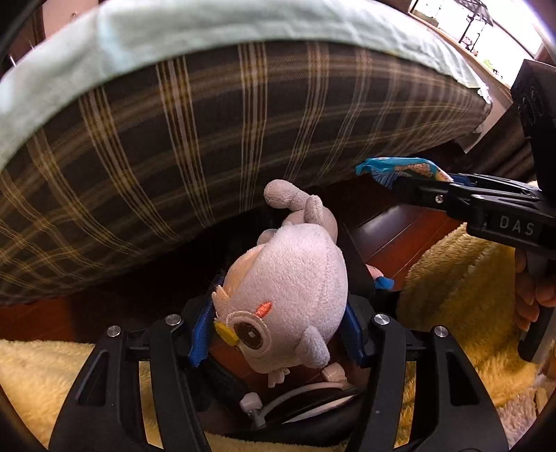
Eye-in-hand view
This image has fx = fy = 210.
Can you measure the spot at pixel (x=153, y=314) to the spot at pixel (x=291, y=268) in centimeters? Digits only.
46.7
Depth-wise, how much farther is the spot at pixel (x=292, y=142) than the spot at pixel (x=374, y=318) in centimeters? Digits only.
6.2
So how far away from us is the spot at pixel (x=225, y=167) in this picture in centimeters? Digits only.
12.7
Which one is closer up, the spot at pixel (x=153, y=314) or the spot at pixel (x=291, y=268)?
spot at pixel (x=291, y=268)
